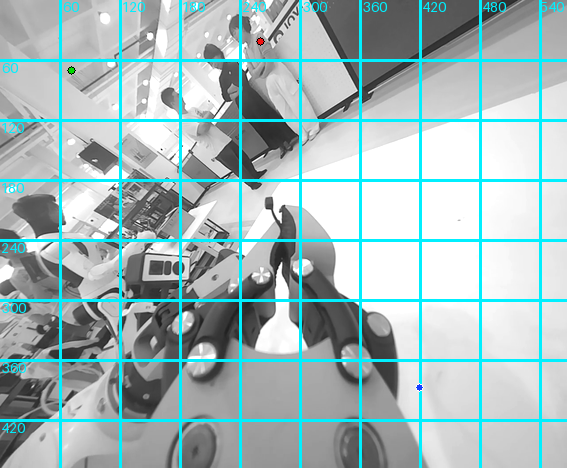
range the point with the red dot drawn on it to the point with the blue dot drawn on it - 2.64 m
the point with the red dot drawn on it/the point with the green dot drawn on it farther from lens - the point with the green dot drawn on it
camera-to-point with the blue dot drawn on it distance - 0.19 m
